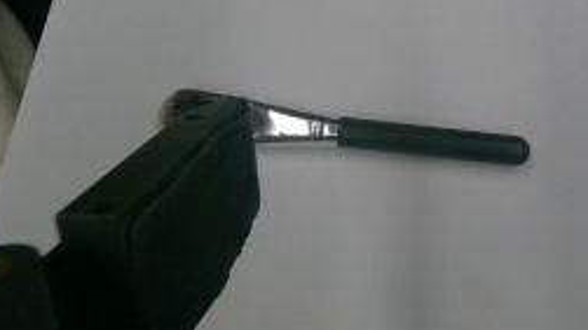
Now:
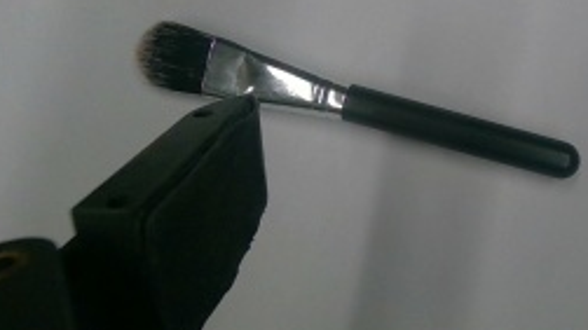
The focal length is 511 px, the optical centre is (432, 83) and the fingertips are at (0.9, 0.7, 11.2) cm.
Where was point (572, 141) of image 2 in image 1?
[523, 134]
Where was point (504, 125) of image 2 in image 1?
[467, 129]
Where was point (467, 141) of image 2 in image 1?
[439, 146]
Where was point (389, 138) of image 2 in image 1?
[377, 157]
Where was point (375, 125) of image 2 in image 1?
[366, 146]
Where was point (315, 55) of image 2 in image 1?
[307, 99]
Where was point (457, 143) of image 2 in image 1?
[432, 149]
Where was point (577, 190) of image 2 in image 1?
[532, 176]
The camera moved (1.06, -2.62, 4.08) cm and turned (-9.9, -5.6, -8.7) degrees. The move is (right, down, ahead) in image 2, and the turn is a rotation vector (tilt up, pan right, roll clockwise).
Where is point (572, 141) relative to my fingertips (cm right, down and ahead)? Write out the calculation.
Same point in image 1: (523, 134)
Lens distortion: small
With the camera's turn undone = (523, 134) rotated by (9.9, 5.6, 8.7) degrees = (573, 63)
Parallax in y = 63 - 141 = -78 px
Pixels from centre = 63 - 83 = -20 px
Depth = (focal length × move down - pixels from centre × move ahead) / parallax = (511 × (-2.62) - (-20) × 4.08) / (-78) = (-1338.82 - (-81.6)) / (-78) = -1257.22 / (-78) = 16.1 cm
Right of the camera = (x - centre x) × depth / focal length = (572 - 432) × 16.1 / 511 = 4.4 cm
Down from the camera = (y - centre y) × depth / focal length = (141 - 83) × 16.1 / 511 = 1.8 cm
Offset = (right, down, depth) - fingertips = (4.4, 1.8, 16.1) - (0.9, 0.7, 11.2) = (3.5, 1.1, 4.9) cm
Would closing now pinch that exact spot? no
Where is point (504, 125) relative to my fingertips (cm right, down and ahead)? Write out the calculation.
Same point in image 1: (467, 129)
Lens distortion: small
With the camera's turn undone = (467, 129) rotated by (9.9, 5.6, 8.7) degrees = (517, 49)
Parallax in y = 49 - 125 = -76 px
Pixels from centre = 49 - 83 = -34 px
Depth = (focal length × move down - pixels from centre × move ahead) / parallax = (511 × (-2.62) - (-34) × 4.08) / (-76) = (-1338.82 - (-138.72)) / (-76) = -1200.1 / (-76) = 15.8 cm
Right of the camera = (x - centre x) × depth / focal length = (504 - 432) × 15.8 / 511 = 2.2 cm
Down from the camera = (y - centre y) × depth / focal length = (125 - 83) × 15.8 / 511 = 1.3 cm
Offset = (right, down, depth) - fingertips = (2.2, 1.3, 15.8) - (0.9, 0.7, 11.2) = (1.3, 0.6, 4.6) cm
Would closing now pinch that exact spot? no
